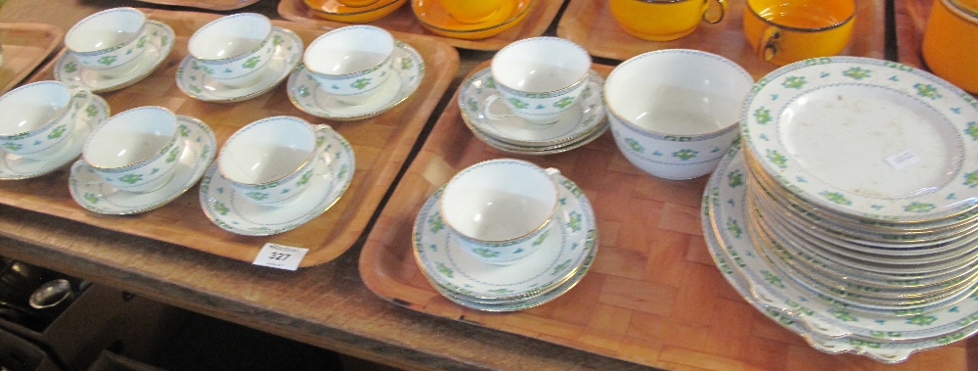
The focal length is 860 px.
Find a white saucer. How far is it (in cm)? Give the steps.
Location: (515, 274)
Opposite edges: (422, 266), (594, 241)
Apparent size = √((594 - 422)² + (266 - 241)²) = 174 px
Actual size ≈ 13.3 cm
Depth = focal length · actual size / apparent size = 860 · 13.3 / 174 = 65.7 cm
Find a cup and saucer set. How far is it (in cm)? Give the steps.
Location: (506, 235)
Opposite edges: (414, 247), (596, 225)
Apparent size = √((596 - 414)² + (247 - 225)²) = 183 px
Actual size ≈ 14.3 cm
Depth = focal length · actual size / apparent size = 860 · 14.3 / 183 = 67.2 cm
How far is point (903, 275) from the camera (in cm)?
55.4
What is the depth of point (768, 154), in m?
0.565
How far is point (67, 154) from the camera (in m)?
0.839
